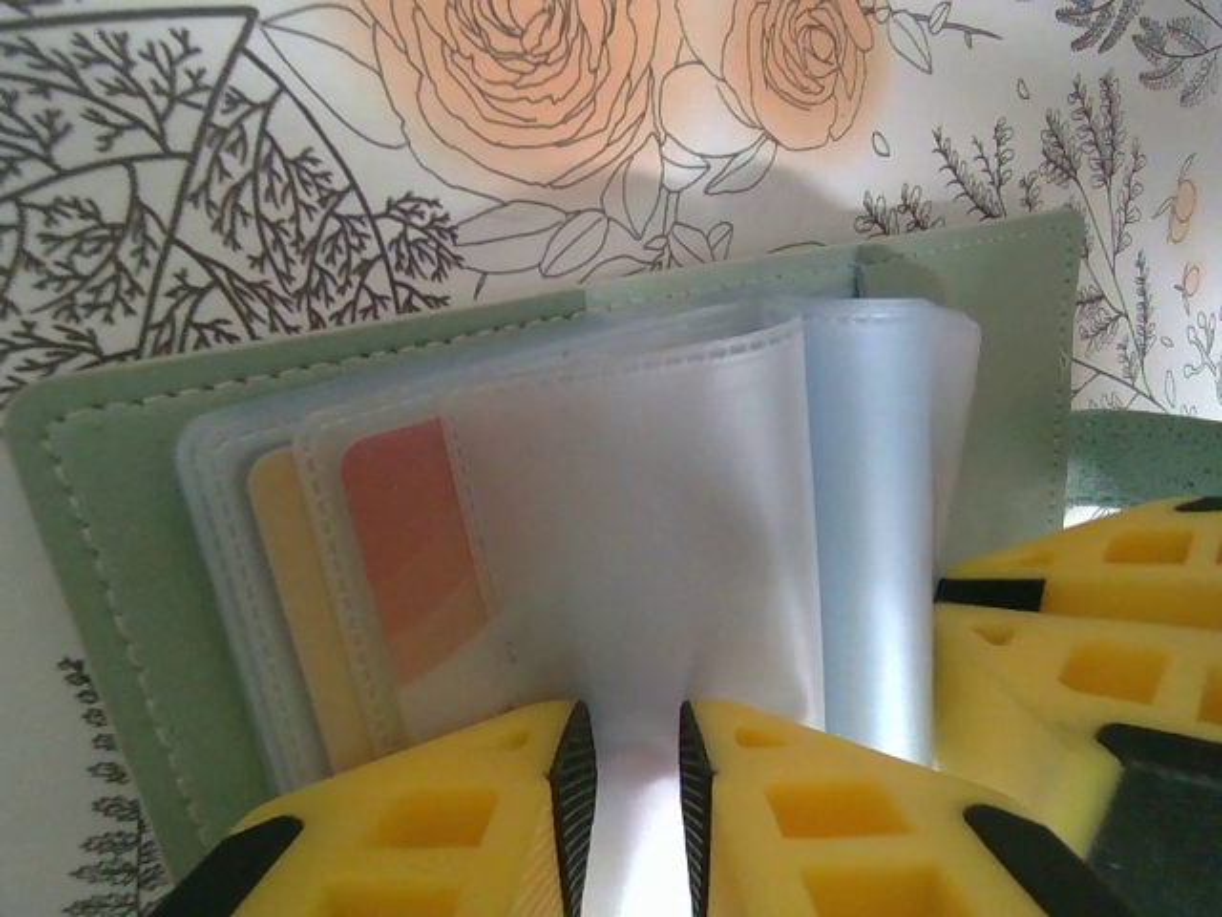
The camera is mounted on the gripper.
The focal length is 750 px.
The estimated width of the credit cards at [411, 554] is 1 centimetre.
The estimated distance from the card holder at [115, 574] to the credit cards at [411, 554] is 3 centimetres.
The z-distance from the camera to the card holder at [115, 574] is 7 centimetres.
